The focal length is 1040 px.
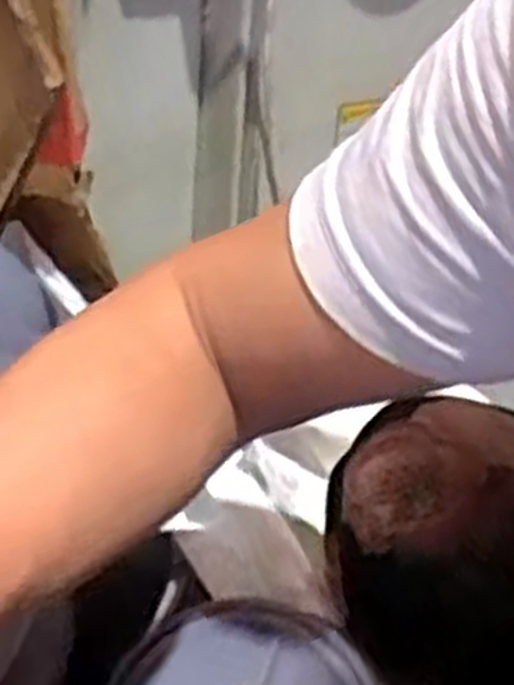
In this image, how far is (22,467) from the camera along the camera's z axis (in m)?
0.33

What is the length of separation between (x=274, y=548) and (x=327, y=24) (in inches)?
17.93

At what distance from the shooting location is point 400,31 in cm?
88.4

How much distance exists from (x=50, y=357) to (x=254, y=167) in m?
0.57

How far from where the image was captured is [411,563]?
18.71 inches

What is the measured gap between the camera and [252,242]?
371mm

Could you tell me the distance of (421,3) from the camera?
2.893 ft

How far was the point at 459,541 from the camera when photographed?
468 millimetres

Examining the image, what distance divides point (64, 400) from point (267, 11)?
0.55 meters

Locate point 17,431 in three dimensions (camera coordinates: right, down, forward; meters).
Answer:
(-0.077, 0.028, 0.337)

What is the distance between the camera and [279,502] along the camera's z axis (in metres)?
0.69

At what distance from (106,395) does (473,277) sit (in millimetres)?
127

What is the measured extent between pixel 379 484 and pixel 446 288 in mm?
189

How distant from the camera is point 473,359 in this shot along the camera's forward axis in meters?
0.33

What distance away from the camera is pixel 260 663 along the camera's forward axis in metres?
0.51

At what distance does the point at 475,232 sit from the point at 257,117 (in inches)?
23.31

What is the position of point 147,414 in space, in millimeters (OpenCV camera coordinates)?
(-37, 24, 355)

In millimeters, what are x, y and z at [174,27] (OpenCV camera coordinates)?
(-68, -262, 841)
